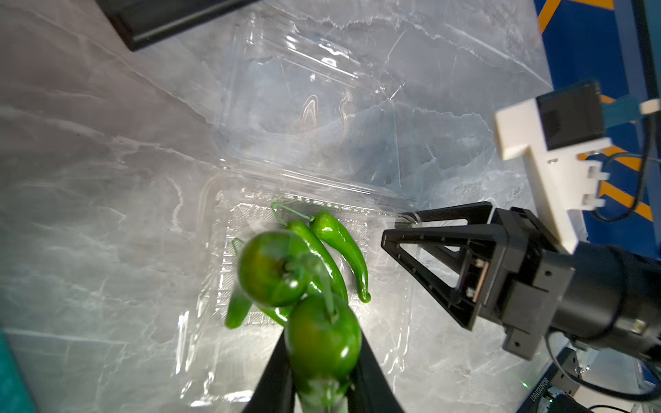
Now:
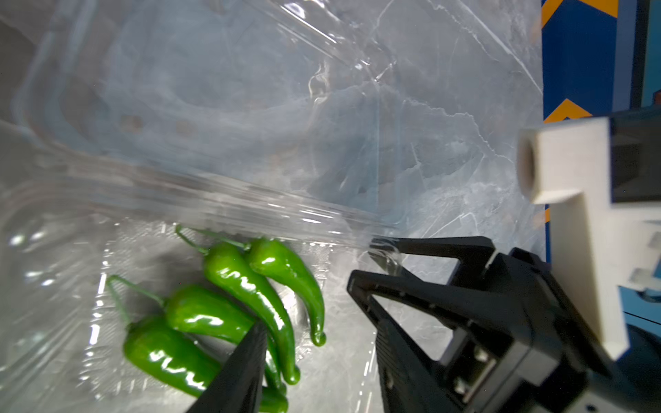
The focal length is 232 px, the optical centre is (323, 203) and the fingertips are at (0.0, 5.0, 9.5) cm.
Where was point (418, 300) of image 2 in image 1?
[433, 238]
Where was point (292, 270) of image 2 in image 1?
[342, 236]
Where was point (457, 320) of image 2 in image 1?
[461, 243]
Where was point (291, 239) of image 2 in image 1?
[338, 217]
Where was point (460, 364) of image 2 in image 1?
[468, 280]
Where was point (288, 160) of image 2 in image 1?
[332, 162]
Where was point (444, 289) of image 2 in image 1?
[451, 227]
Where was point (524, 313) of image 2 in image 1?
[504, 229]
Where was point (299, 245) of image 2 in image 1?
[345, 222]
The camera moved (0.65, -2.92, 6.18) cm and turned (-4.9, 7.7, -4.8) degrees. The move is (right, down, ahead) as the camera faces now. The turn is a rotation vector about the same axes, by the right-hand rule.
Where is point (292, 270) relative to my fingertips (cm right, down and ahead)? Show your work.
In image 1: (342, 236)
Lens distortion: small
With the camera's turn undone = (342, 236) rotated by (4.9, -7.7, 4.8) degrees = (309, 216)
Shift in y = 216 - 270 = -54 px
Pixels from centre = 216 - 203 = 13 px
Depth = (focal length · move down - pixels from centre · move ahead) / shift = (232 · (-2.92) - 13 · 6.18) / (-54) = (-677.44 - 80.34) / (-54) = -757.78 / (-54) = 14.0 cm
Right of the camera ≈ -1.9 cm
Down from the camera ≈ 3.8 cm
From the fingertips = (right, down, depth) - fingertips = (-1.9, 3.8, 14.0) - (0.0, 5.0, 9.5) = (-1.9, -1.2, 4.5) cm
Is that point where the fingertips would close? no
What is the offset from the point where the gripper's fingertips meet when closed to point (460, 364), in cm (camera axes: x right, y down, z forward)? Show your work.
In image 1: (468, 280)
Lens distortion: small
With the camera's turn undone = (468, 280) rotated by (4.9, -7.7, 4.8) degrees = (420, 264)
Shift in y = 264 - 364 = -100 px
Pixels from centre = 264 - 203 = 61 px
Depth = (focal length · move down - pixels from centre · move ahead) / shift = (232 · (-2.92) - 61 · 6.18) / (-100) = (-677.44 - 376.98) / (-100) = -1054.42 / (-100) = 10.5 cm
Right of the camera ≈ 6.2 cm
Down from the camera ≈ 6.9 cm
From the fingertips = (right, down, depth) - fingertips = (6.2, 6.9, 10.5) - (0.0, 5.0, 9.5) = (6.2, 1.9, 1.0) cm
Is that point where the fingertips would close? no
